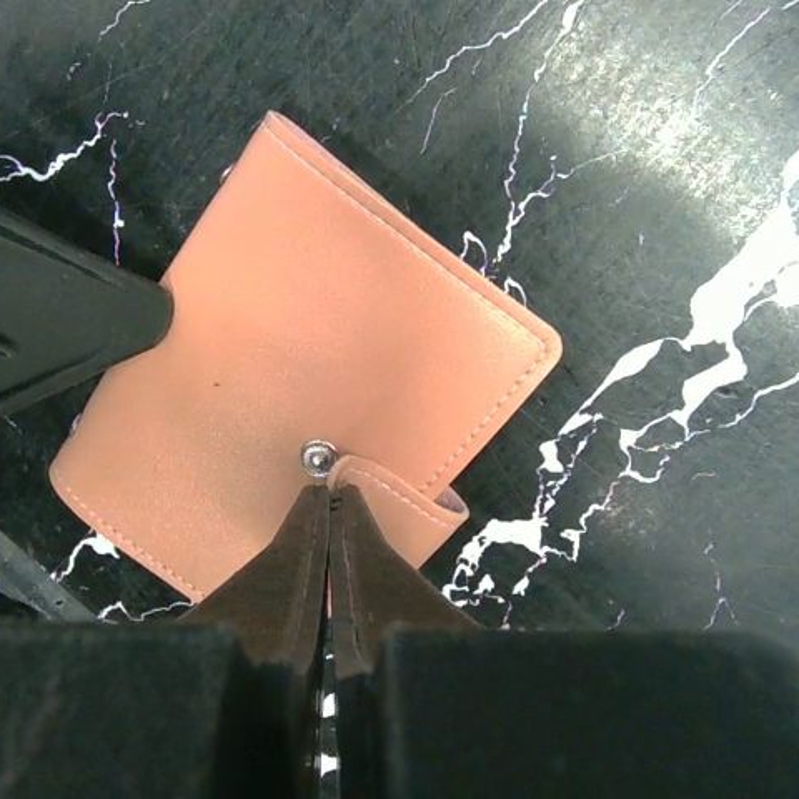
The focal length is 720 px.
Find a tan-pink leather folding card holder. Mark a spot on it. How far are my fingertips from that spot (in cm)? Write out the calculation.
Where the fingertips would meet: pixel (330, 499), depth ≈ 14.9 cm
Tan-pink leather folding card holder: pixel (345, 342), depth ≈ 15.0 cm
Forward = object depth - fingertip depth = 15.0 - 14.9 = 0.1 cm
Right of the fingertips ≈ 0.3 cm
Down from the fingertips ≈ -3.2 cm
Total distance = √(forward² + right² + down²) = √(0.1² + 0.3² + (-3.2)²) = 3.2 cm
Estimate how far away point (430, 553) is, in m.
0.17
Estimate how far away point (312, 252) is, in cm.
14.7
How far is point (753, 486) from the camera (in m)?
0.16
